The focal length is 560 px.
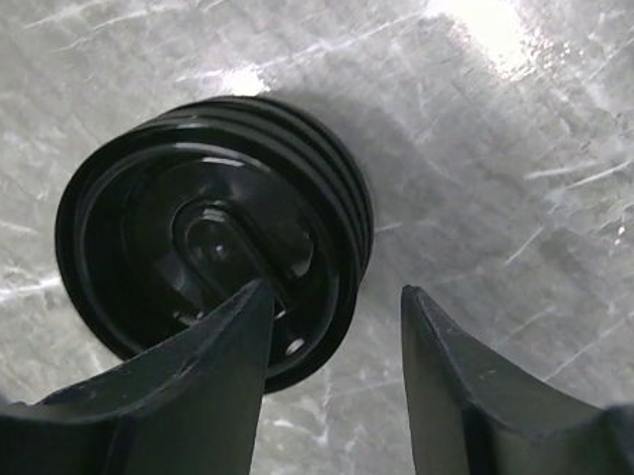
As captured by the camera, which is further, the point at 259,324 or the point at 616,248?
the point at 616,248

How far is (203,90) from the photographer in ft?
0.700

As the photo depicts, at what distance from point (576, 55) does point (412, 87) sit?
5.6 centimetres

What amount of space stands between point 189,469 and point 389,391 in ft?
0.521

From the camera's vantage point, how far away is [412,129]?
0.658 ft

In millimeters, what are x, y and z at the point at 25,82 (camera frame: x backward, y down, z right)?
(-229, -62, -115)

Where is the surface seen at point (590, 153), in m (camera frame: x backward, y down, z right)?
(-0.190, -0.029, 0.096)

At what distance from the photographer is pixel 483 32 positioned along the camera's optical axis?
187 mm

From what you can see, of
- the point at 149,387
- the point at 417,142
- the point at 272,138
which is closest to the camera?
the point at 149,387

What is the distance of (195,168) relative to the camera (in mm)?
168

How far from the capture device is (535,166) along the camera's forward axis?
0.195m

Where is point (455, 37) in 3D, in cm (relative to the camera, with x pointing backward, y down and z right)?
(-18.9, -6.9, 4.8)

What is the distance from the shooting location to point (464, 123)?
0.196 meters

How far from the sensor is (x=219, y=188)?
0.172 m

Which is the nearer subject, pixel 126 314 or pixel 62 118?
pixel 126 314

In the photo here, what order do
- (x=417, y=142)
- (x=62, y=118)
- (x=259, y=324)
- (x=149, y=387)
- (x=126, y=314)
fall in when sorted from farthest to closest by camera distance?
(x=62, y=118) → (x=417, y=142) → (x=126, y=314) → (x=259, y=324) → (x=149, y=387)

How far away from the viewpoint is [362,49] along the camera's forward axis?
0.646 ft

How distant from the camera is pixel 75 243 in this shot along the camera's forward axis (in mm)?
169

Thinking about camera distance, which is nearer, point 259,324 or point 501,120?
point 259,324

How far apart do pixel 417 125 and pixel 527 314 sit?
8.4cm

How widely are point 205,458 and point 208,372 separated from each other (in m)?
0.014

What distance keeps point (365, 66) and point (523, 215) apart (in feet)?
0.258

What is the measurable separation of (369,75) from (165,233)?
8.9 cm
